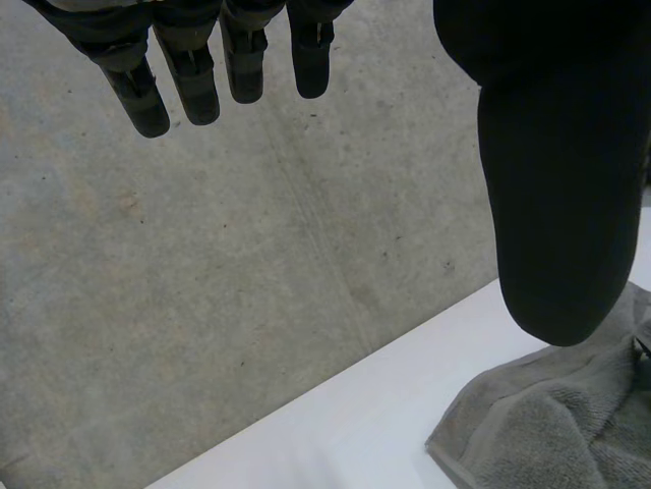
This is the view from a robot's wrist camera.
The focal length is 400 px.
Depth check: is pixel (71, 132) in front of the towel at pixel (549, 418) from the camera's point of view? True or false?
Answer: False
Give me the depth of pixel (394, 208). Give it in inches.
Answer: 29 inches
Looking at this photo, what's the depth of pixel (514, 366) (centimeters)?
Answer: 43 centimeters
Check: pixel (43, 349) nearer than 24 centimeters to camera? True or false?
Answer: False
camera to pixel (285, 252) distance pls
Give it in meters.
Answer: 0.68 meters
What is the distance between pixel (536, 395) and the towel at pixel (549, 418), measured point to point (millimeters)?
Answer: 23 millimeters
